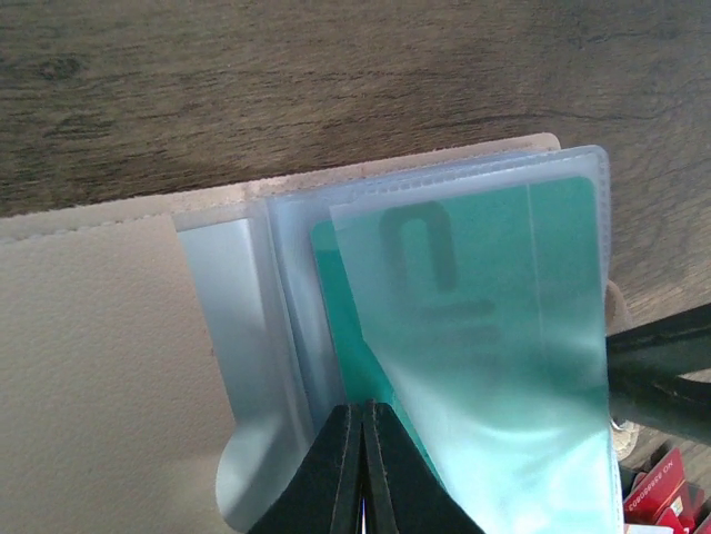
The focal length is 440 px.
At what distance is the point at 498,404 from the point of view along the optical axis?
10.5 centimetres

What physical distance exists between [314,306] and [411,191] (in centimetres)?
3.1

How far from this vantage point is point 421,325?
9.5 centimetres

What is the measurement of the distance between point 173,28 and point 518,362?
10.2 cm

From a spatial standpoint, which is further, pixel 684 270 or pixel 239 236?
pixel 684 270

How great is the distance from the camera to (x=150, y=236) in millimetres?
78

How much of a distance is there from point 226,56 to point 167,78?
0.039 ft

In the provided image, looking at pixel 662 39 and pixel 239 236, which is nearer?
pixel 239 236

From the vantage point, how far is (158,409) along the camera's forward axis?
80mm

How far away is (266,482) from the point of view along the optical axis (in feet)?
0.301

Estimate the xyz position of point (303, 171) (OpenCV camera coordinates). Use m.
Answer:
(-0.012, -0.021, 0.091)

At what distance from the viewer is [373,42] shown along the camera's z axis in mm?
95

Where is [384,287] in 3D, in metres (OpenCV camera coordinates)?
(0.005, 0.003, 0.091)

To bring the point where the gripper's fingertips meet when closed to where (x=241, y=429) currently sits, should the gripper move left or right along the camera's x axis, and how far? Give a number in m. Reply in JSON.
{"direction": "left", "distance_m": 0.025}

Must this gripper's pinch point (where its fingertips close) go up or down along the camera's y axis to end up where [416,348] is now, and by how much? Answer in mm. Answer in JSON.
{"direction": "up", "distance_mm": 18}

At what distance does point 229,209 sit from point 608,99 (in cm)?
11.6

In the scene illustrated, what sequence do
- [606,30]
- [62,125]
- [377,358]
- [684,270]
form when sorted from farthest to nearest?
1. [684,270]
2. [606,30]
3. [377,358]
4. [62,125]

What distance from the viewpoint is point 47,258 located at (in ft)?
0.234

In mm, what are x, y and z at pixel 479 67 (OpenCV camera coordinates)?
(30, -51, 107)

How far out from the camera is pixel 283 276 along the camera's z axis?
0.286ft

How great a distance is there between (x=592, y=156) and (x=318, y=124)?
86 millimetres

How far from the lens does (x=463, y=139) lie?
0.108 metres

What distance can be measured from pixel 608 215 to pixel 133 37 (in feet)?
0.432

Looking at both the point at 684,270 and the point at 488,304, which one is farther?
the point at 684,270

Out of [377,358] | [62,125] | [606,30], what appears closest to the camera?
[62,125]

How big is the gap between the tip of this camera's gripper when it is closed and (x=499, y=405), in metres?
0.035

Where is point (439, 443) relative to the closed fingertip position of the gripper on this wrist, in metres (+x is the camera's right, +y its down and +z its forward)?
(0.018, 0.005, 0.006)
